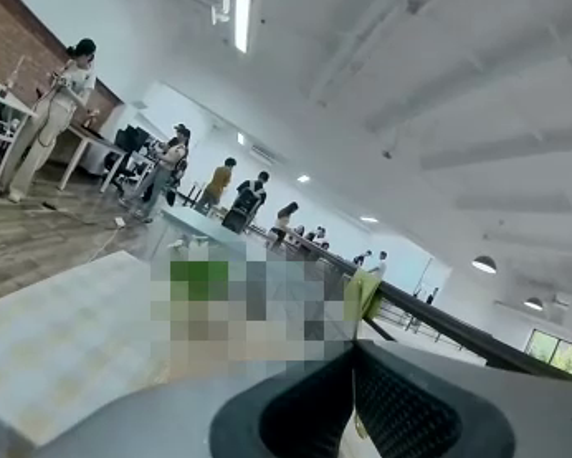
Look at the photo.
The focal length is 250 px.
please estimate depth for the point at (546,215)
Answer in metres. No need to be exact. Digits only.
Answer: 2.4
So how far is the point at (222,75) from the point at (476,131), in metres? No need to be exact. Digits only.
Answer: 3.6
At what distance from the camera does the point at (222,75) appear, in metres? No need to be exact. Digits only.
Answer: 3.4
